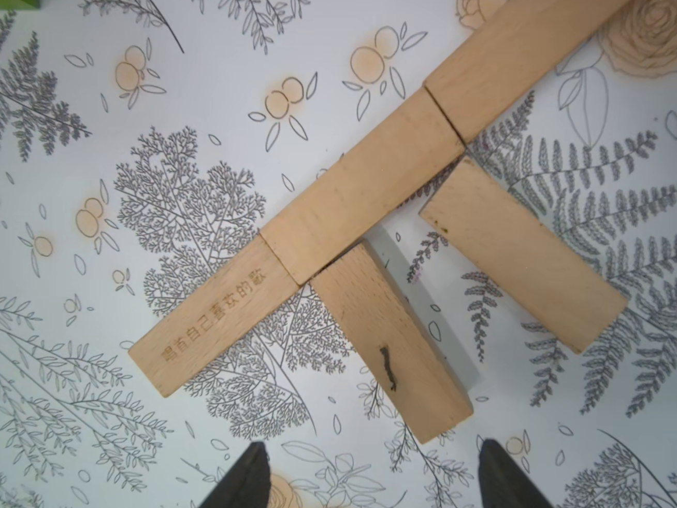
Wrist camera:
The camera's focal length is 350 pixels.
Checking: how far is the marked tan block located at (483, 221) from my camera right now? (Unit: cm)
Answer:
12.0 cm
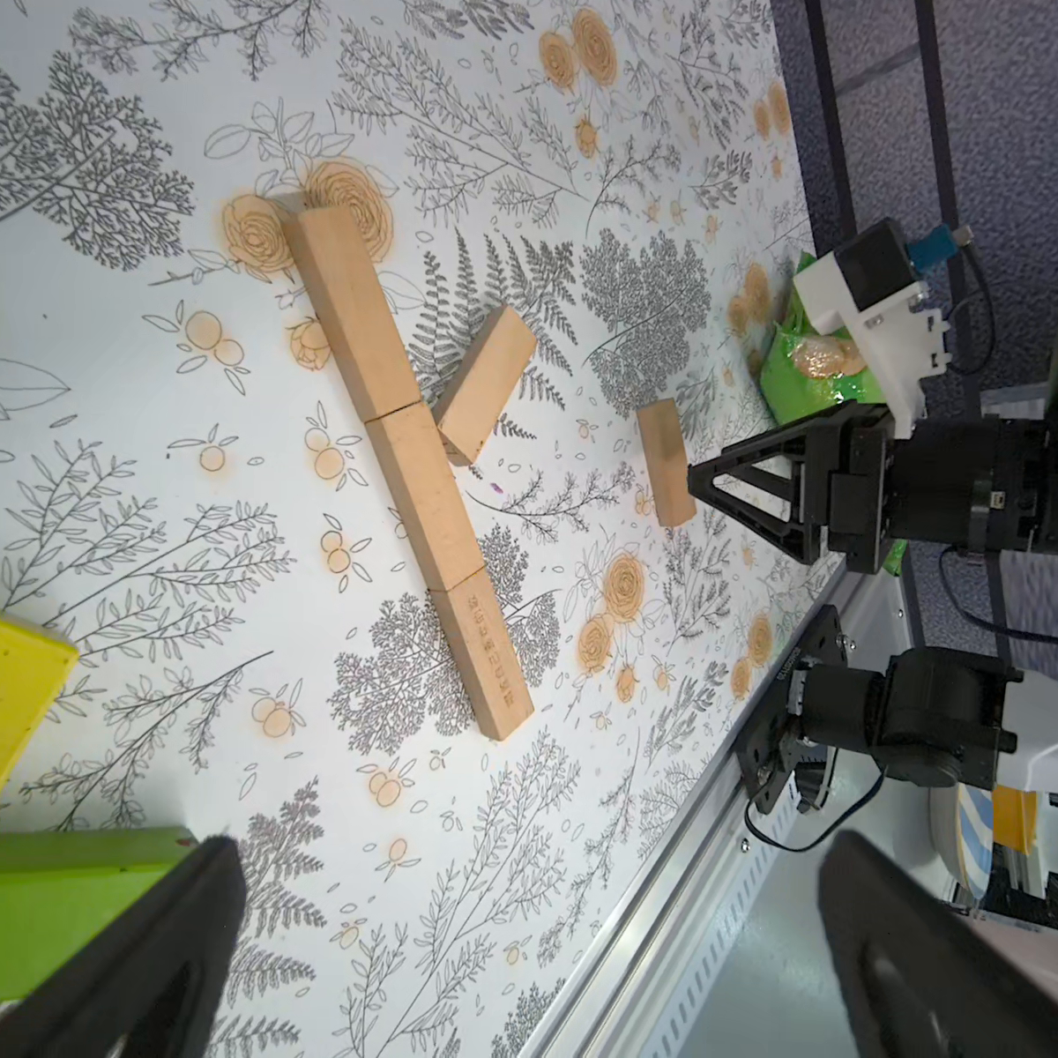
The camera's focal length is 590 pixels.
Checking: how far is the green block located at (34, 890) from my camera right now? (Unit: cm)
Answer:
15.2 cm
